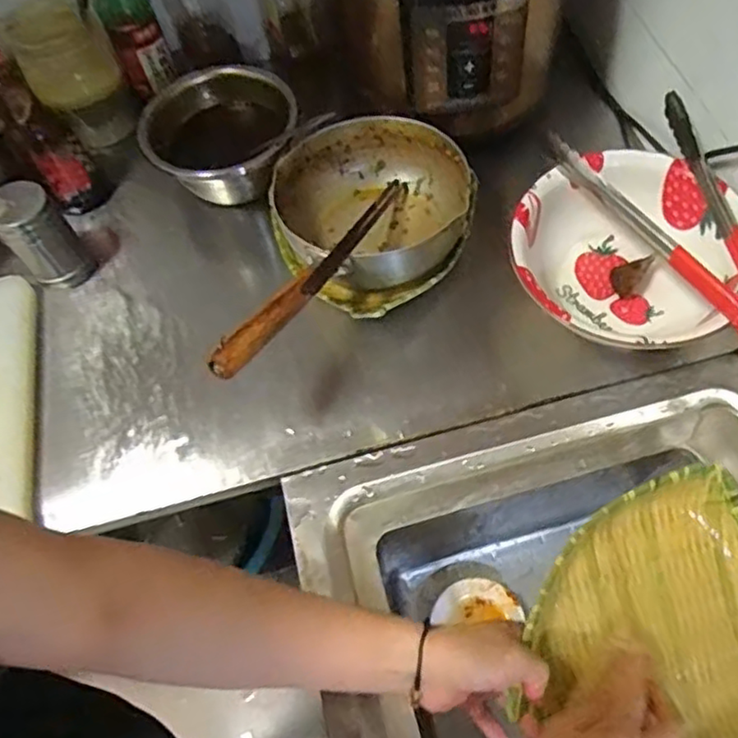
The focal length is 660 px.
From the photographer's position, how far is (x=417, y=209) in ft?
2.472

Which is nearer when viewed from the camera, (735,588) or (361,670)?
(361,670)

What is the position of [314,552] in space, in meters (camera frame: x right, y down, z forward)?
(-0.065, 0.223, 0.809)

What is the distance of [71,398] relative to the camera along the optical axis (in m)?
0.678

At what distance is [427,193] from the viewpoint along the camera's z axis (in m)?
0.752

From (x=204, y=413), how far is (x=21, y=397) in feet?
0.613

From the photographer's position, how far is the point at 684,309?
2.092 ft

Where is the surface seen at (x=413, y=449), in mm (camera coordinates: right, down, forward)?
(43, 76, 618)

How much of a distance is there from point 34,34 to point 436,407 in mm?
561

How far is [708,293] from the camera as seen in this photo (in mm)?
554

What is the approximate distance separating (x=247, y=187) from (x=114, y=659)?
50.9cm

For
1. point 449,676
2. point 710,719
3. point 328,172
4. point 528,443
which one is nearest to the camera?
point 449,676

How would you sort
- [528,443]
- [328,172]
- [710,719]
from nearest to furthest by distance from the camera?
[710,719], [528,443], [328,172]

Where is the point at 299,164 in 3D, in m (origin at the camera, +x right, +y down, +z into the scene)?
(-0.074, -0.222, 0.726)

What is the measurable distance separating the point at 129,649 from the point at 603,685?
0.327 meters

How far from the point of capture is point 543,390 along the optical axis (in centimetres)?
62.9

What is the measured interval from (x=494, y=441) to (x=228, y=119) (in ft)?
1.650

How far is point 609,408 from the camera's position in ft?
2.009

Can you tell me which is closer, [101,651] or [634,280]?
[101,651]

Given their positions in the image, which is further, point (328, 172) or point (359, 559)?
point (328, 172)

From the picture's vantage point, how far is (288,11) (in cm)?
84.7

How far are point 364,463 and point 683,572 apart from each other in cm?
28.6

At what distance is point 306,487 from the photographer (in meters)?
0.607
